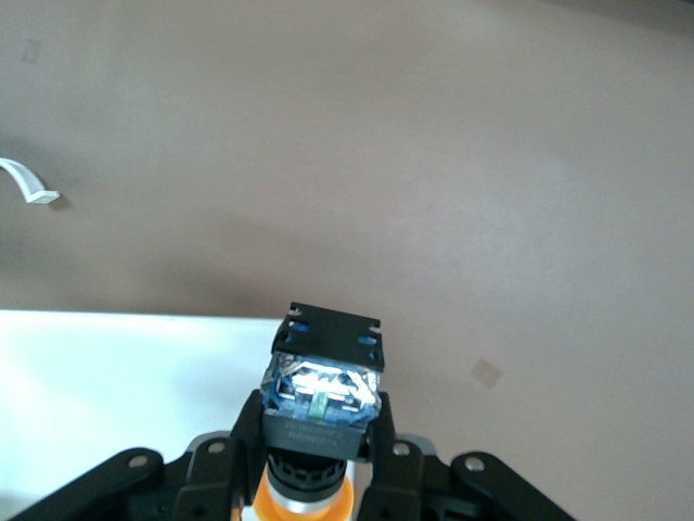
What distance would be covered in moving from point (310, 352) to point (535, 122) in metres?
0.442

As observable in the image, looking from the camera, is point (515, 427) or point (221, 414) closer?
point (221, 414)

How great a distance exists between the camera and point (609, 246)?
1.509 ft

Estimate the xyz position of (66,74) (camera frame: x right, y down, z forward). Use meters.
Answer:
(-0.363, -0.241, 0.533)

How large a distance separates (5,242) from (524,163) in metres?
0.655

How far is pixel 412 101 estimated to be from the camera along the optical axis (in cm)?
48.3

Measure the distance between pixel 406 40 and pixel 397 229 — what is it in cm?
21.9

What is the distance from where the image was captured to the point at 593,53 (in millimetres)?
460

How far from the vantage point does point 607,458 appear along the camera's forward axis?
463 mm

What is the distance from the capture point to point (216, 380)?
0.315m

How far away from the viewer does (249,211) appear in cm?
50.6

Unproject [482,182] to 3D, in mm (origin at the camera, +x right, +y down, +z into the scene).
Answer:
(150, -90, 475)

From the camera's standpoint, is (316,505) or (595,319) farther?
(595,319)

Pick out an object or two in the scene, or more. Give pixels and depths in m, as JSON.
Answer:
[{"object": "drawer", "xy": [108, 402], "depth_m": 0.333}]

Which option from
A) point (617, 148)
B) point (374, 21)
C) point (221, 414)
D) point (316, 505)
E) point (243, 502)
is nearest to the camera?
point (243, 502)

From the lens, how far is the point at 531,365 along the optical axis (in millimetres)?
471

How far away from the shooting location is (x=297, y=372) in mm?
132

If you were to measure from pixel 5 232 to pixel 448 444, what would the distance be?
0.619m
